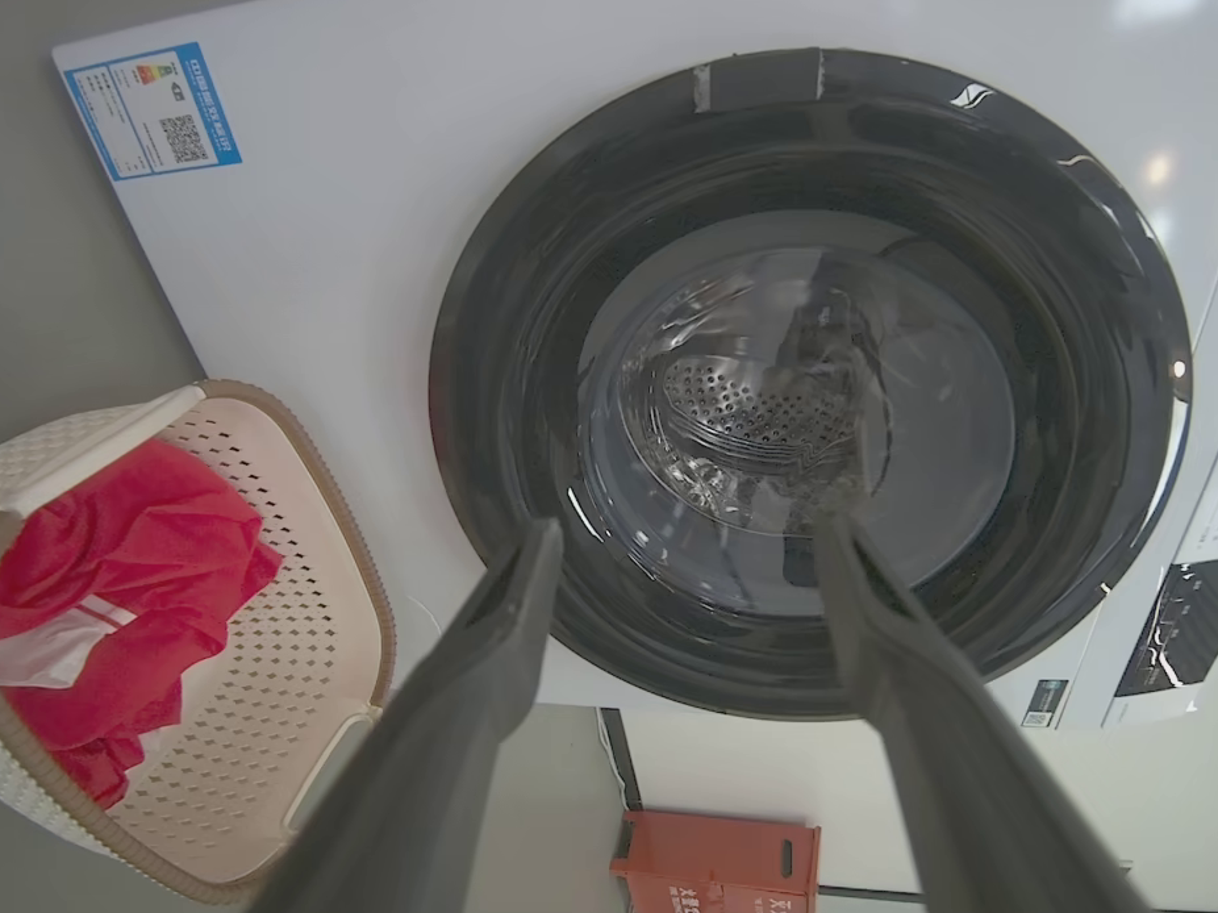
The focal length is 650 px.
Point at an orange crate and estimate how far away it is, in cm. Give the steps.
Position in the image: (712, 874)
Opposite edges: (612, 870), (817, 870)
Size in the image = 817 - 612 = 205 px
Physical size ≈ 45.2 cm
Depth = focal length × physical size / size in the image = 650 × 45.2 / 205 = 143.3 cm
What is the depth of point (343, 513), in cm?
49.2
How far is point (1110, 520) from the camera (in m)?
0.413
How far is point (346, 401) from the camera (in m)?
0.496
